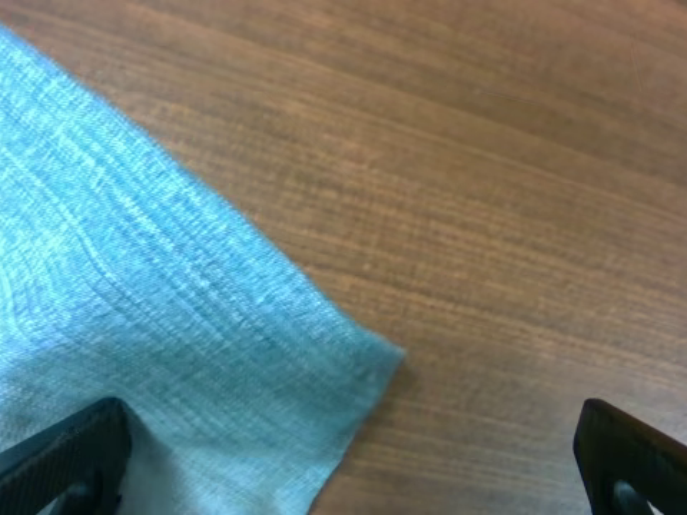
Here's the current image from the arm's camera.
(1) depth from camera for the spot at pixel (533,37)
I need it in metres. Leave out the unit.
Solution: 0.190
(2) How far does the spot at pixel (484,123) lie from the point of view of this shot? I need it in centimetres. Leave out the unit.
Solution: 17.4
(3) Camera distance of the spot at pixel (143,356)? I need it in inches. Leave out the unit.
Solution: 4.9
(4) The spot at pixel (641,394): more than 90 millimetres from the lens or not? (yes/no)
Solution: Yes.
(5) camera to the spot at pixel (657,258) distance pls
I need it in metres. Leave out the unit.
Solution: 0.173
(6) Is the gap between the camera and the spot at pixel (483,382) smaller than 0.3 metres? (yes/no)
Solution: Yes.
